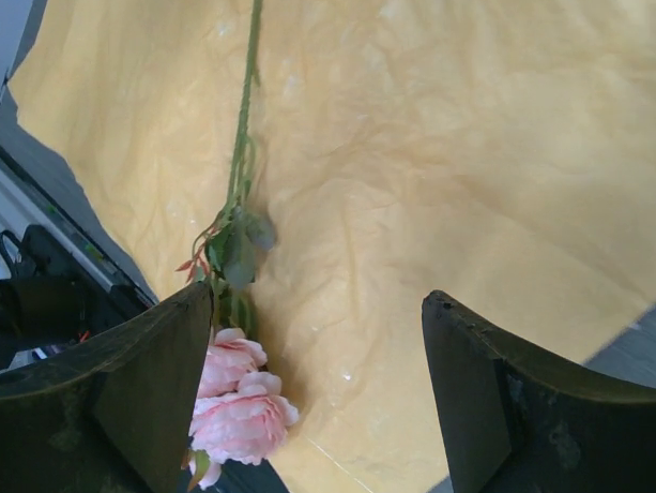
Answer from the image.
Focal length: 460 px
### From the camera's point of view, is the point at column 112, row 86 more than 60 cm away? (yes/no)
No.

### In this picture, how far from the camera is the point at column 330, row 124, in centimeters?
Depth: 30.3 cm.

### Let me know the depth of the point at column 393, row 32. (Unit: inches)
I'd say 10.8 in.

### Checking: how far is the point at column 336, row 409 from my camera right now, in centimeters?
Its depth is about 30.5 cm.

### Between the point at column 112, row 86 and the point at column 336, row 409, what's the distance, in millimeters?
The distance is about 328 mm.

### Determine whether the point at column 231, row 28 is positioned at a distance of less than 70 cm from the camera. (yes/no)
Yes.

